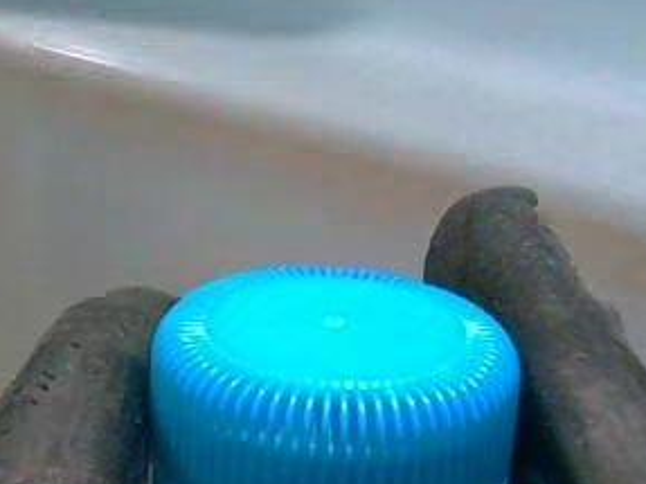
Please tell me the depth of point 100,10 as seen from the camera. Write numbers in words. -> Twenty-nine centimetres.
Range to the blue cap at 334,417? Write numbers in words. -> Six centimetres.
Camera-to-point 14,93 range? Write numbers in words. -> Thirty centimetres.
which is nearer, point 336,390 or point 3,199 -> Point 336,390.
